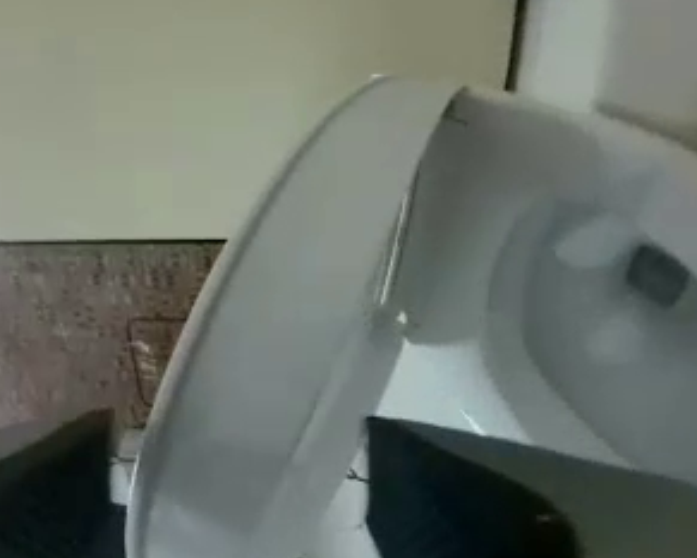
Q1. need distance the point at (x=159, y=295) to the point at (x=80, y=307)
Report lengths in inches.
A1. 28.0

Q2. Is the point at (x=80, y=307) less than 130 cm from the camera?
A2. nope

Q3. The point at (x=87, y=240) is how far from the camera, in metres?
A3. 0.736

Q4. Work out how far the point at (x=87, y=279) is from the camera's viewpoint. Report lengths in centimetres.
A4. 229.6

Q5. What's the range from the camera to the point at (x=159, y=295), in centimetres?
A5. 255.2

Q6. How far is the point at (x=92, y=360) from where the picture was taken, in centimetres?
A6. 272.1

